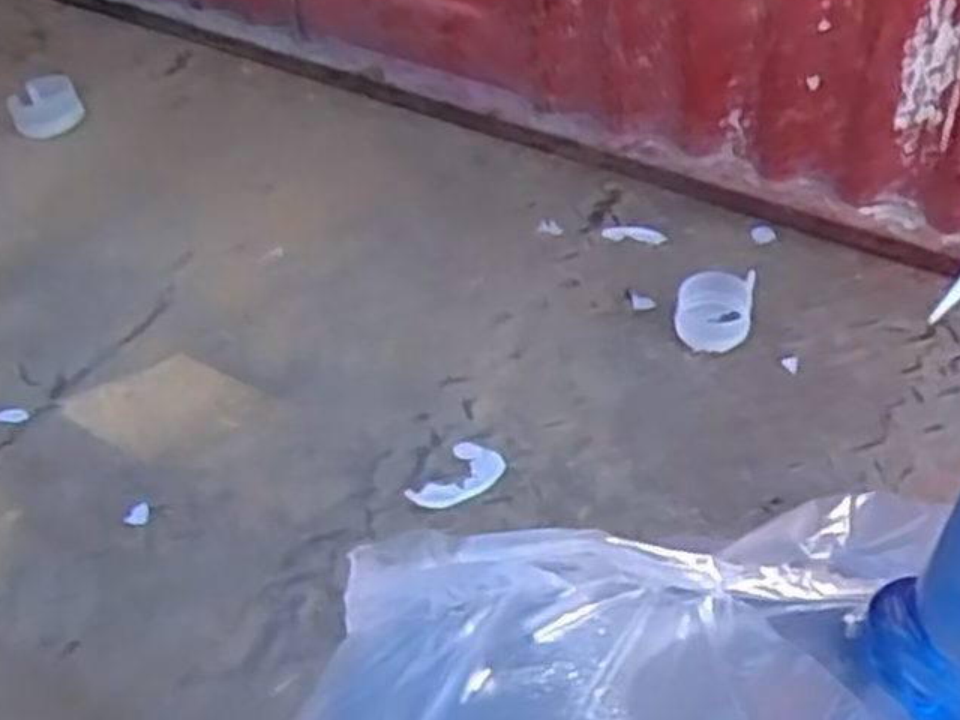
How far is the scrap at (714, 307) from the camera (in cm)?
86.3
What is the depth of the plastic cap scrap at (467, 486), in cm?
76.4
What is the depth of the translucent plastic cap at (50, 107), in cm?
100.1
